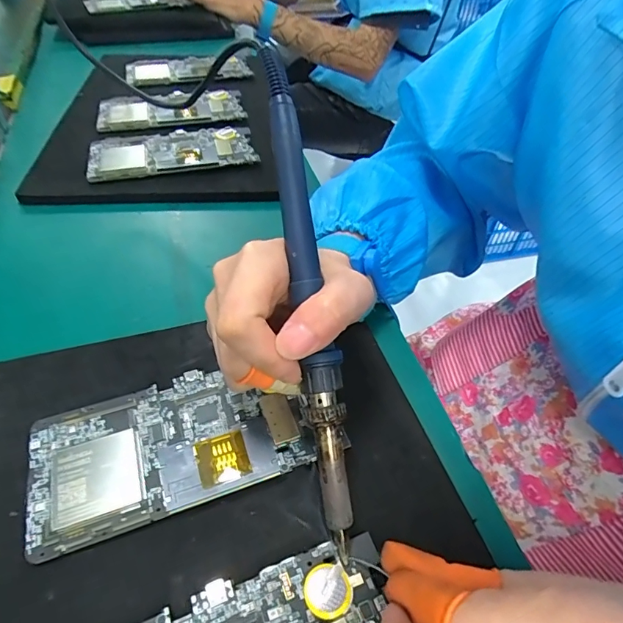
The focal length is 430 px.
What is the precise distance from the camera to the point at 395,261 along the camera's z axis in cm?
29.4

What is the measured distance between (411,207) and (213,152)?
0.214 metres

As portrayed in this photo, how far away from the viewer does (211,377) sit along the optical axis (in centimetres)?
25.3

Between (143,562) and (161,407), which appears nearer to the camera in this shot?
(143,562)

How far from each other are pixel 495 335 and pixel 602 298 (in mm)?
156

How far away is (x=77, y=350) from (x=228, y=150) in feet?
0.789

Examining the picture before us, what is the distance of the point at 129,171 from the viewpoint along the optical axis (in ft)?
1.284

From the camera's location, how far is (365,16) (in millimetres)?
755

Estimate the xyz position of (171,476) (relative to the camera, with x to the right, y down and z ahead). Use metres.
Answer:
(-0.069, 0.081, 0.213)

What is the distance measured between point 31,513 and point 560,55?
1.148 feet

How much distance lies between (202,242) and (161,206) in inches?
1.91

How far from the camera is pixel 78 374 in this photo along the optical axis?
259mm

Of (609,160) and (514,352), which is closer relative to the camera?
(609,160)

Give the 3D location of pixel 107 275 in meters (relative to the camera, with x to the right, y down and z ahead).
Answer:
(-0.176, -0.031, 0.372)

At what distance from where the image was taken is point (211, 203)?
0.395 meters

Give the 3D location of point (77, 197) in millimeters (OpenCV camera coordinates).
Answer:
(-204, -100, 376)

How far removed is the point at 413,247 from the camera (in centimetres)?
29.9

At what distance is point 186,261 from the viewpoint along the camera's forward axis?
1.274ft

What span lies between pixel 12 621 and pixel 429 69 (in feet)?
1.299

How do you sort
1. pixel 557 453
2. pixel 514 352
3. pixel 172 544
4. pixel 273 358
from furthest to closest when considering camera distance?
pixel 514 352, pixel 557 453, pixel 172 544, pixel 273 358

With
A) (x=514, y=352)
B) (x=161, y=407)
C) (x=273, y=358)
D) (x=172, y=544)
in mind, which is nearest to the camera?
(x=273, y=358)

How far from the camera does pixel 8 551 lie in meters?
0.195

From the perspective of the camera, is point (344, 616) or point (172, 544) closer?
point (344, 616)
